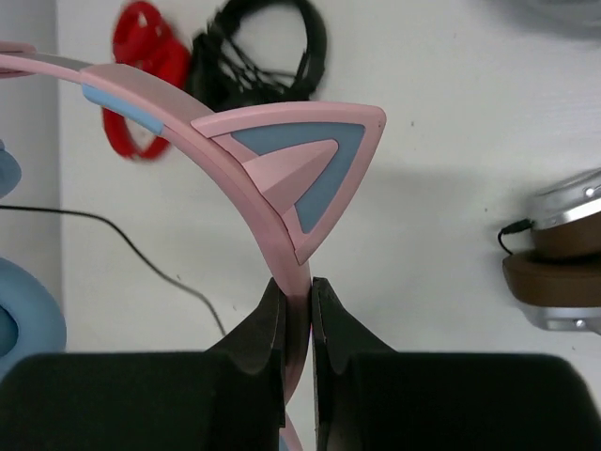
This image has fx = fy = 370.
I need to know if the headphones seen at 291,174 is closer than 5cm to the camera.
(1) Yes
(2) No
Answer: (2)
The cat ear seen at 311,160: more than 5cm from the lens or not?
(1) No
(2) Yes
Answer: (2)
How far off is pixel 552,41 from whoever took this picture?
(1) 103.8cm
(2) 29.2cm
(3) 55.0cm
(4) 15.5cm
Answer: (2)
